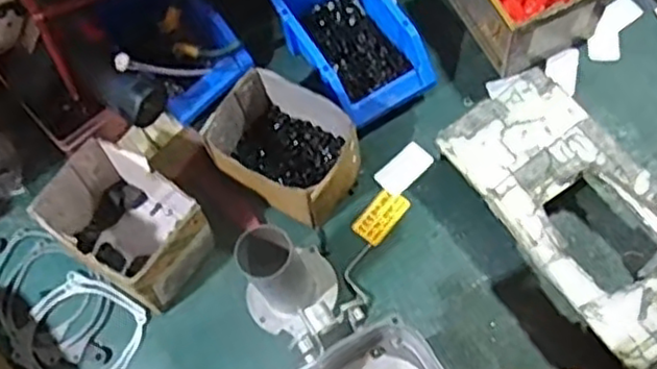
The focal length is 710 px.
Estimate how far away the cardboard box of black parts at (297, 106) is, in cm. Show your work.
Edge pixels: (224, 99), (351, 188)
True size ≈ 16.8 cm
Size in pixels = √((351 - 224)² + (188 - 99)²) = 155 px
Distance = focal length × true size / size in pixels = 710 × 16.8 / 155 = 77.0 cm
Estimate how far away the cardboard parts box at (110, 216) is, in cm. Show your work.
Edge pixels: (58, 170), (194, 274)
True size ≈ 17.8 cm
Size in pixels = √((194 - 58)² + (274 - 170)²) = 171 px
Distance = focal length × true size / size in pixels = 710 × 17.8 / 171 = 73.9 cm
